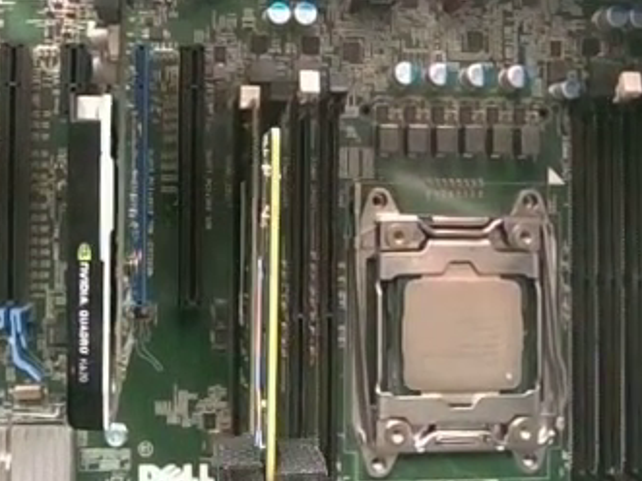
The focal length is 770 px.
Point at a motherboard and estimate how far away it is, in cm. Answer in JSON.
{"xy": [183, 194], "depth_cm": 26.5}
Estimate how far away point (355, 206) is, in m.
0.271
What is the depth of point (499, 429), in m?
0.276
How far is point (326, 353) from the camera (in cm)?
27.1
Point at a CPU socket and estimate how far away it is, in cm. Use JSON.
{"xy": [458, 361], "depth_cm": 27.0}
